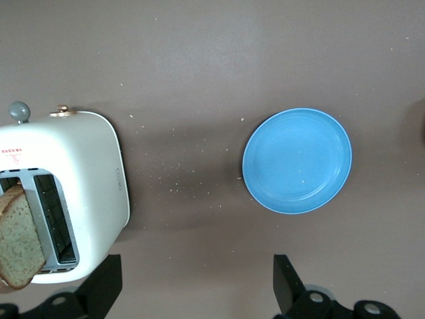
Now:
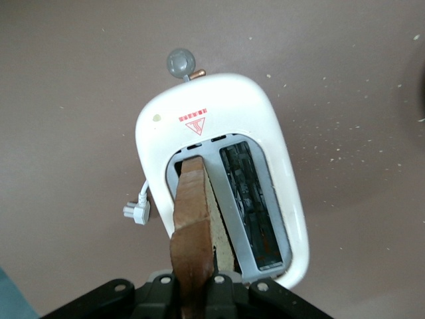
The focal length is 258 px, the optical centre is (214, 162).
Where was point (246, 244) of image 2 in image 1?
[49, 244]
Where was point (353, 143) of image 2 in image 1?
[188, 182]
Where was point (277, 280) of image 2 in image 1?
[67, 271]
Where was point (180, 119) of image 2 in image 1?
[2, 151]
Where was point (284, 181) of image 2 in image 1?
[76, 206]
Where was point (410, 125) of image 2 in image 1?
[231, 180]
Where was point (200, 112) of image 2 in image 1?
[17, 150]
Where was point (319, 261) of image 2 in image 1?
[152, 263]
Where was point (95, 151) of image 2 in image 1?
out of view
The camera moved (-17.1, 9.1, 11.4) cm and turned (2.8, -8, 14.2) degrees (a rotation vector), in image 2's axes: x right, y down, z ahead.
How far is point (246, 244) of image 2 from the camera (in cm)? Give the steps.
Match in image 1: (49, 244)
Lens distortion: small
Without the rotation = (49, 244) rotated by (-2.8, 8, -14.2) degrees = (118, 284)
Shift in x = 118 - 246 = -128 px
Pixels from centre = 118 - 214 = -96 px
Depth = (focal length × move right - pixels from centre × move ahead) / shift = (258 × (-17.1) - (-96) × 11.4) / (-128) = (-4411.8 - (-1094.4)) / (-128) = -3317.4 / (-128) = 25.9 cm
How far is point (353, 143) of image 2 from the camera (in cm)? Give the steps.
Match in image 1: (188, 182)
Lens distortion: small
Without the rotation = (188, 182) rotated by (-2.8, 8, -14.2) degrees = (231, 196)
Shift in x = 231 - 353 = -122 px
Pixels from centre = 231 - 214 = 17 px
Depth = (focal length × move right - pixels from centre × move ahead) / shift = (258 × (-17.1) - 17 × 11.4) / (-122) = (-4411.8 - 193.8) / (-122) = -4605.6 / (-122) = 37.8 cm
